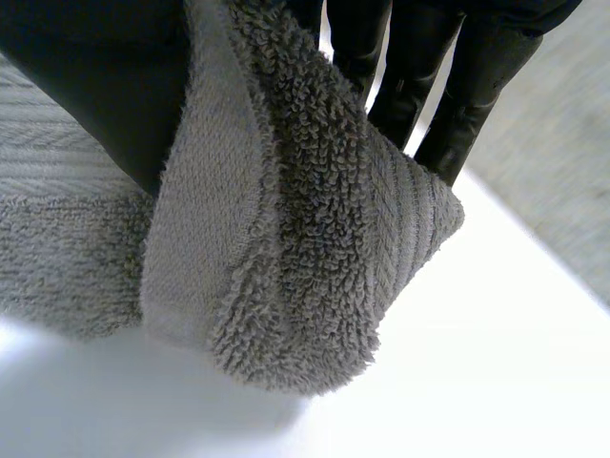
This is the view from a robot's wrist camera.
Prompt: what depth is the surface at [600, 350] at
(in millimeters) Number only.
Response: 442

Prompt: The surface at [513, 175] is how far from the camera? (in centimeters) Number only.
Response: 57.1

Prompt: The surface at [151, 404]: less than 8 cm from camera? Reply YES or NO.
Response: NO

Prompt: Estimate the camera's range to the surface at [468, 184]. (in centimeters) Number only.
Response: 58.6

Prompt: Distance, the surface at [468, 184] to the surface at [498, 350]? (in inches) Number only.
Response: 13.4

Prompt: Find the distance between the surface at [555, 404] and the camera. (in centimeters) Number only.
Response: 30.0

